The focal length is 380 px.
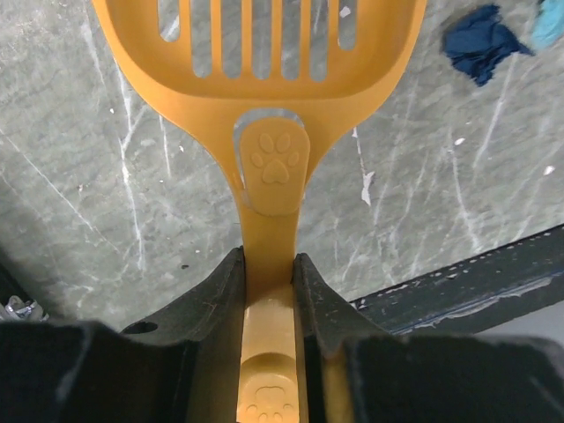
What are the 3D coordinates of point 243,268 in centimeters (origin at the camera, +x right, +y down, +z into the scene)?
(-1.3, 2.0, 13.3)

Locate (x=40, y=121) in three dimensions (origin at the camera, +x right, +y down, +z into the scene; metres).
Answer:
(-0.155, -0.058, 0.245)

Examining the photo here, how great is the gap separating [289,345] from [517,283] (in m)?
0.37

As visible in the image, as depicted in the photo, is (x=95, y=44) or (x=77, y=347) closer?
(x=77, y=347)

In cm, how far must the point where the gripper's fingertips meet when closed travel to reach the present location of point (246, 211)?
2.9

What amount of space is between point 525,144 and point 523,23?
0.10 m

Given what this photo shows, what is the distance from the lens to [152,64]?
12.3 centimetres

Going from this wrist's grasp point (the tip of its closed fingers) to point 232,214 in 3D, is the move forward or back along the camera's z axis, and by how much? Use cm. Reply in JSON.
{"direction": "forward", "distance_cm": 15.6}

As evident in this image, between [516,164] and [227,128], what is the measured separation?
309 millimetres

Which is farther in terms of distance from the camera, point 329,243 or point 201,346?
point 329,243

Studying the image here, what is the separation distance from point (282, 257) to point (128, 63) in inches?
3.13

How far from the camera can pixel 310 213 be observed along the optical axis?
1.044 ft

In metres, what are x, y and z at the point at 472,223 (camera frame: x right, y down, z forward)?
(0.182, 0.011, 0.359)

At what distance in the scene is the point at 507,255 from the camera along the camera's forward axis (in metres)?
0.39

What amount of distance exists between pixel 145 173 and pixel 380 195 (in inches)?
7.40

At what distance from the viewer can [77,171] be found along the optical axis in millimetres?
265

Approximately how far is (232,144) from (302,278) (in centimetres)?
4.9

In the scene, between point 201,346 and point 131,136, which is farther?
point 131,136

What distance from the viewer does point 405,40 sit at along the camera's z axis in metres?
0.12

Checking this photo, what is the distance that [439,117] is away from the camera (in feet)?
0.97

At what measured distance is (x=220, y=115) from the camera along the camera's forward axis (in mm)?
123

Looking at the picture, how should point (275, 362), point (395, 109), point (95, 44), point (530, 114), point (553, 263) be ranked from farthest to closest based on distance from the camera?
point (553, 263), point (530, 114), point (395, 109), point (95, 44), point (275, 362)

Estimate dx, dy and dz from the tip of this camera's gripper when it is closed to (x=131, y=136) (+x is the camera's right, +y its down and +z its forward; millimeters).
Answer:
(-99, -70, 111)

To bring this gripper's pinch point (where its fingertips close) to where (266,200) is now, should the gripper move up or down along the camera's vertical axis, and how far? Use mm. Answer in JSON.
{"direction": "up", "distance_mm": 22}

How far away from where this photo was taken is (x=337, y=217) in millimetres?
326

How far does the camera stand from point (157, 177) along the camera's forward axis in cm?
27.9

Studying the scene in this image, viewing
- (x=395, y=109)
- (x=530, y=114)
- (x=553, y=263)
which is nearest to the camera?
(x=395, y=109)
